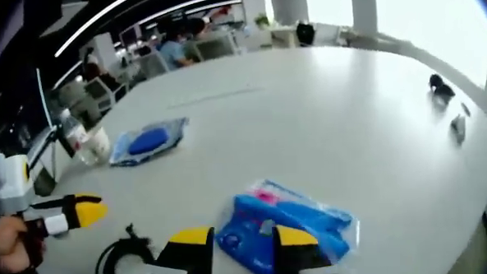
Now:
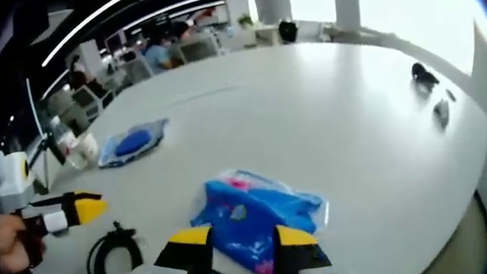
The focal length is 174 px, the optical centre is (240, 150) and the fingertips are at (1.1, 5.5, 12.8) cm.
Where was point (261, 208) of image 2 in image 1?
[293, 225]
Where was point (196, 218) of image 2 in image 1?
[221, 231]
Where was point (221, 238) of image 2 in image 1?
[248, 253]
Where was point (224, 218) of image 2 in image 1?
[253, 233]
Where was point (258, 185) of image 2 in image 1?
[286, 199]
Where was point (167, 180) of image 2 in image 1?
[187, 186]
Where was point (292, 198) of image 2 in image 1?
[321, 214]
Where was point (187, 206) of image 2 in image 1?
[212, 217]
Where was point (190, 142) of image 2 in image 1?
[211, 145]
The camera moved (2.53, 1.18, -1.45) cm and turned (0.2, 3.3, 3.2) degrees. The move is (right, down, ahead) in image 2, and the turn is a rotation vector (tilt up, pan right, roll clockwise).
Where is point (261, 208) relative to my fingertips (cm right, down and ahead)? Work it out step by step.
Same point in image 1: (293, 225)
Lens distortion: too large to triangulate
Depth ≈ 17.3 cm
Right of the camera ≈ 2.2 cm
Down from the camera ≈ 6.0 cm
Offset = (right, down, depth) - fingertips = (2.2, 6.0, 17.3) - (1.1, 5.5, 12.8) = (1.1, 0.5, 4.5) cm
If I closed now, would that point be between the fingertips? no
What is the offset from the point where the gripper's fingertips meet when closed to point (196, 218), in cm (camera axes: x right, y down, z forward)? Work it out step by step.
Same point in image 1: (221, 231)
Lens distortion: too large to triangulate
Depth ≈ 19.3 cm
Right of the camera ≈ -5.2 cm
Down from the camera ≈ 8.1 cm
Offset = (right, down, depth) - fingertips = (-5.2, 8.1, 19.3) - (1.1, 5.5, 12.8) = (-6.3, 2.6, 6.5) cm
If I closed now, would that point be between the fingertips? no
